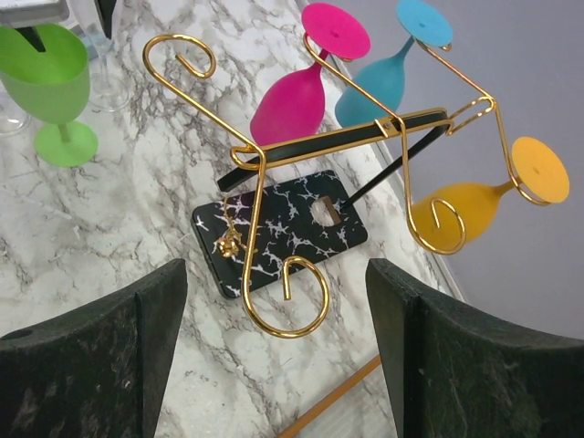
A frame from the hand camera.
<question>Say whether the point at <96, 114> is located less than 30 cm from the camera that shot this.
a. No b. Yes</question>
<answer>a.</answer>
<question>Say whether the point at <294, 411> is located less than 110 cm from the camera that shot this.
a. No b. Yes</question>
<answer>b.</answer>
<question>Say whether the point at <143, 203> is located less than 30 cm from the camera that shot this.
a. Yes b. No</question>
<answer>b.</answer>
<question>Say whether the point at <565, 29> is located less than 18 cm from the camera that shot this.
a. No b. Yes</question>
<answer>a.</answer>
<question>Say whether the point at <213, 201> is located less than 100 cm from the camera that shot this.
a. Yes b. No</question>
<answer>a.</answer>
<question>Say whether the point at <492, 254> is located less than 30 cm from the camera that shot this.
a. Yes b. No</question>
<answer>b.</answer>
